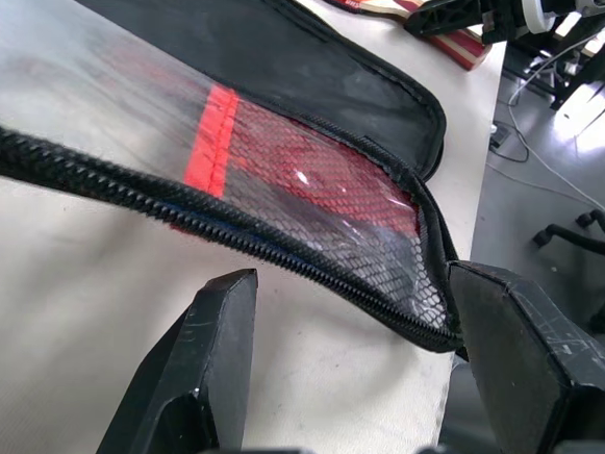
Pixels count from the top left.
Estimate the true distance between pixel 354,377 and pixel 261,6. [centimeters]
27.6 cm

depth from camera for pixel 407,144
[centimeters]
25.3 cm

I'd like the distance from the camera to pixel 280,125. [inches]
7.6 in

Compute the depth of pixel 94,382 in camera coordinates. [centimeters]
12.7 cm

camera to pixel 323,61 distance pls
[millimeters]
288 mm

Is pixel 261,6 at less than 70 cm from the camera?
yes

